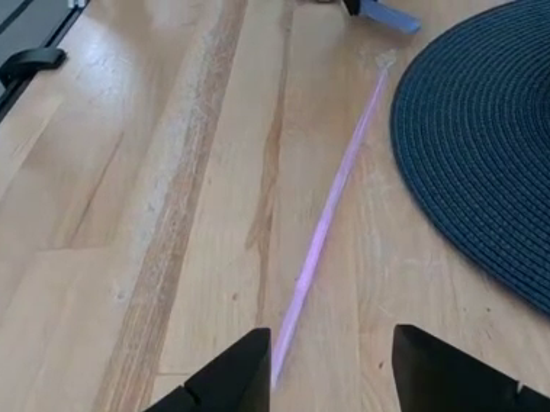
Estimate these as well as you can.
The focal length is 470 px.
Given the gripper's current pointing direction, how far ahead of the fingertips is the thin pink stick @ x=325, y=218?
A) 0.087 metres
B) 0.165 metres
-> B)
